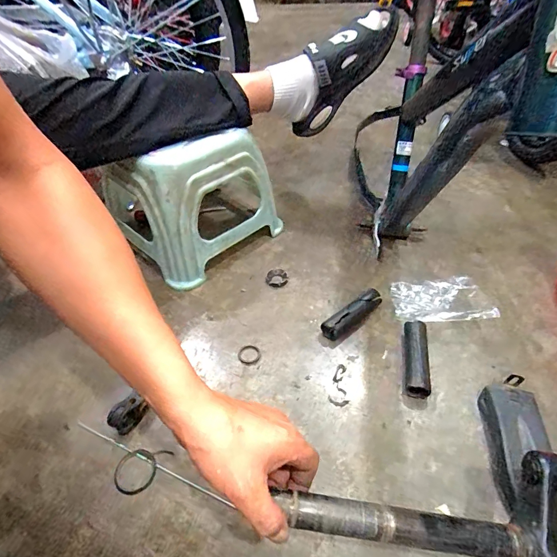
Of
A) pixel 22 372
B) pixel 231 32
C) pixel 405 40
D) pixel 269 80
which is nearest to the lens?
pixel 22 372

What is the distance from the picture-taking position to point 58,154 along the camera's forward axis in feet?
0.981

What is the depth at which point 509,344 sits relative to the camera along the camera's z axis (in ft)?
1.889

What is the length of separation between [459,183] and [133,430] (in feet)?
2.860

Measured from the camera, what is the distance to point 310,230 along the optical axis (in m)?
0.799

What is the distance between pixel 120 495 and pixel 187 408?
244 millimetres

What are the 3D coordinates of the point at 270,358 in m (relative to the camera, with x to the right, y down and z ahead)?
(-0.012, 0.123, 0.566)

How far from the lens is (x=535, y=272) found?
0.687 meters

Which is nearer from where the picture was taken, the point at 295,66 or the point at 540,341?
the point at 540,341

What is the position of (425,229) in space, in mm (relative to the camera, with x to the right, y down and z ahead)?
(303, -102, 763)

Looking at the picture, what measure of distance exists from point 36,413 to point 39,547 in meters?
0.168

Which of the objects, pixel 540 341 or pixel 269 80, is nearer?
pixel 540 341

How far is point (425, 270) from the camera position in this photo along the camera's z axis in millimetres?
698

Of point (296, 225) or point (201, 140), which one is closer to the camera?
point (201, 140)

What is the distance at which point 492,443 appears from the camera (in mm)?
464

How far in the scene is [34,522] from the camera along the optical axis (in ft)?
1.374

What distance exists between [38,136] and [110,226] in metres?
0.083

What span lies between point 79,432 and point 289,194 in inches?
25.59

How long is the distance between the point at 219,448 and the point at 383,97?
5.028 ft

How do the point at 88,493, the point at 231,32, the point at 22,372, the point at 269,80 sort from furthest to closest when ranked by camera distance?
1. the point at 231,32
2. the point at 269,80
3. the point at 22,372
4. the point at 88,493

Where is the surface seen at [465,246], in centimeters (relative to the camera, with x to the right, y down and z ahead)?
(37.9, -6.6, 75.2)

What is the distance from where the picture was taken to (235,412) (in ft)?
0.986

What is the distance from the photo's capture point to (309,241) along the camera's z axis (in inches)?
30.07
